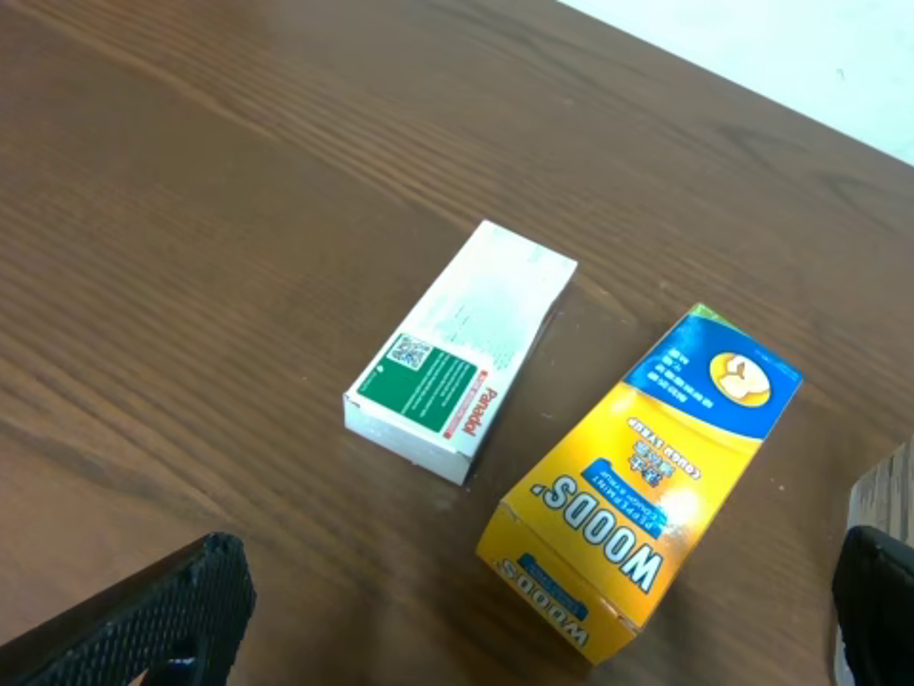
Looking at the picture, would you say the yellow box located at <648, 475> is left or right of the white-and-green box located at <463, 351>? right
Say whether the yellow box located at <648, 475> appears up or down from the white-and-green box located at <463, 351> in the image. down
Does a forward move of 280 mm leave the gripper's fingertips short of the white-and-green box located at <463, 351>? no
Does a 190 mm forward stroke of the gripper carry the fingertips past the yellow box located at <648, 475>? yes
